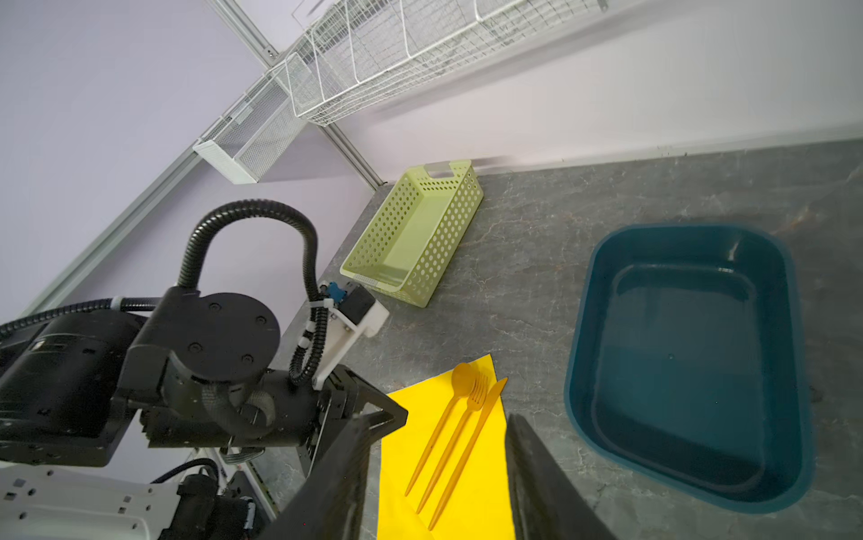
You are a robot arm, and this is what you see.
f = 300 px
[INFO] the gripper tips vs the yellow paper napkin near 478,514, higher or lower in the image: higher
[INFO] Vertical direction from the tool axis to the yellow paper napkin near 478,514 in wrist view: down
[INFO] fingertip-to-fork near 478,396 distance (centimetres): 35
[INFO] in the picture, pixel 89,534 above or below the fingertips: below
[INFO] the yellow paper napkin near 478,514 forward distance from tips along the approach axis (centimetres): 12
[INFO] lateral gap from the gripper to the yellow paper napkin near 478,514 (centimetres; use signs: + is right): +5
